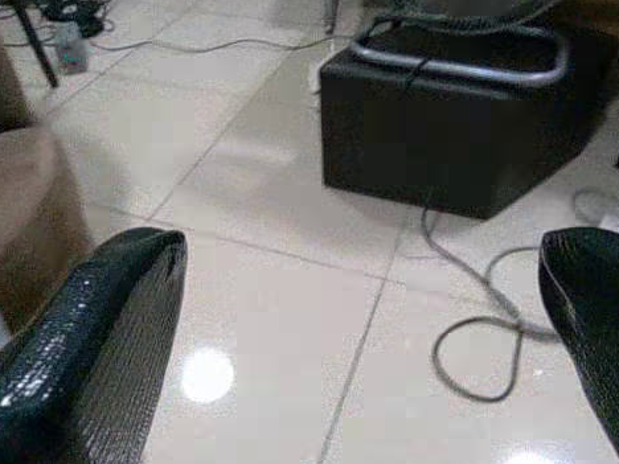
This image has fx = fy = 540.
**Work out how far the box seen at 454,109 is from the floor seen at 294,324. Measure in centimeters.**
46.7

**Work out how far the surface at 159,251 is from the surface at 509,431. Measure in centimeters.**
83.2

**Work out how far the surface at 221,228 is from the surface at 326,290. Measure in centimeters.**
27.5

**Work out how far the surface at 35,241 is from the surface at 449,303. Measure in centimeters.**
66.6

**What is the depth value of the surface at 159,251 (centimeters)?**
8.6

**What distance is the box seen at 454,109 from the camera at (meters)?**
0.921

